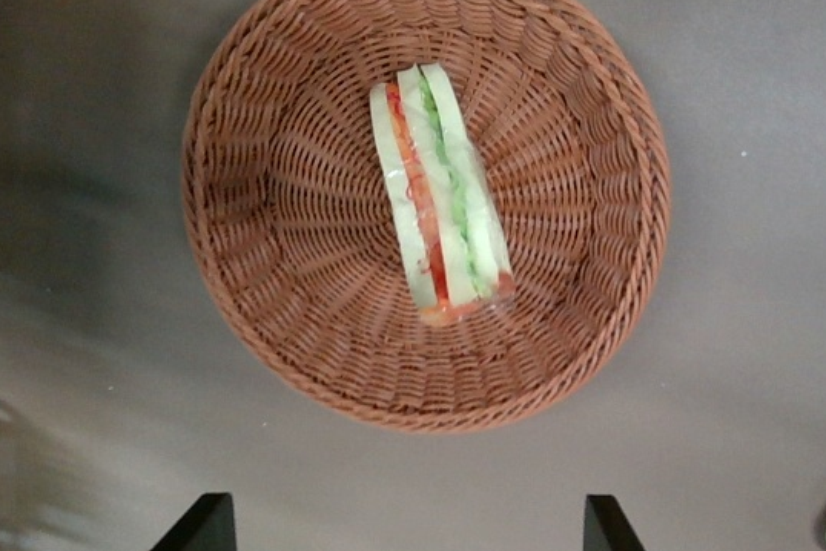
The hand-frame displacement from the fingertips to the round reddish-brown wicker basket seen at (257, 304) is 124mm left, 16mm up and 249mm forward.
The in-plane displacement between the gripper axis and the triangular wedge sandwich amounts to 1mm right and 88mm up.
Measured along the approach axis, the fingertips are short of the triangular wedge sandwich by 159mm.
